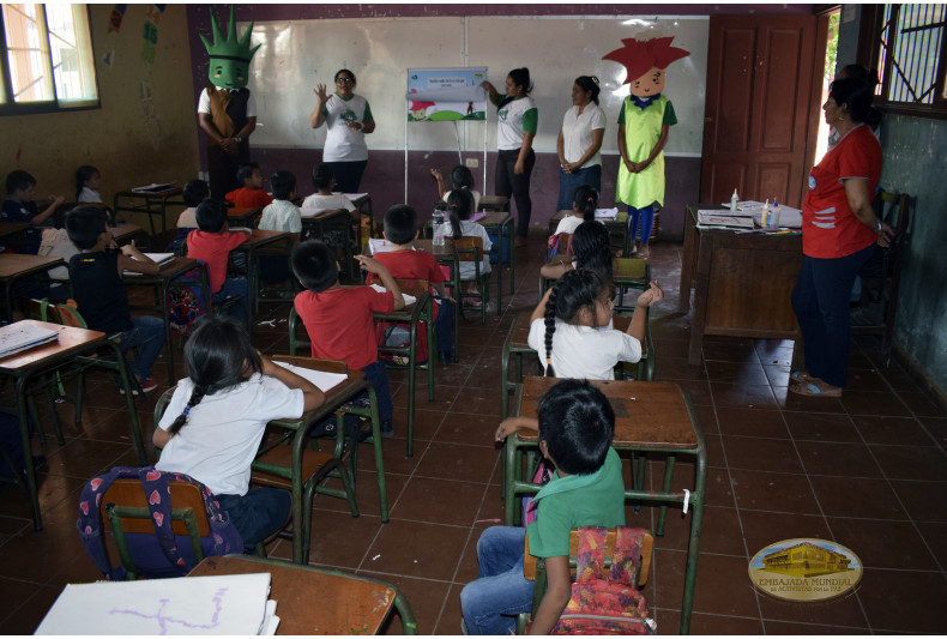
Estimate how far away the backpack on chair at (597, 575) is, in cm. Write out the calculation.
Endpoints: (603, 528), (603, 635)
Real size ≈ 21.7 cm
Size in pixels = 635 - 528 = 107 px
Focal length ≈ 730 px
Distance = focal length · real size / size in pixels = 730 · 21.7 / 107 = 148.0 cm
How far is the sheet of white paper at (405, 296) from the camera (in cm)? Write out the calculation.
Endpoints: (369, 285), (416, 300)
Real size ≈ 22.8 cm
Size in pixels = √((416 - 369)² + (300 - 285)²) = 49 px
Distance = focal length · real size / size in pixels = 730 · 22.8 / 49 = 339.7 cm
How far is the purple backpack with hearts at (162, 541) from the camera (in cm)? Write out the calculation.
Endpoints: (77, 529), (236, 529)
Real size ≈ 36.7 cm
Size in pixels = 236 - 77 = 159 px
Distance = focal length · real size / size in pixels = 730 · 36.7 / 159 = 168.5 cm
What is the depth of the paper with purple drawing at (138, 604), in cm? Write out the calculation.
Endpoints: (53, 604), (267, 604)
Real size ≈ 35.7 cm
Size in pixels = 267 - 53 = 214 px
Distance = focal length · real size / size in pixels = 730 · 35.7 / 214 = 121.8 cm
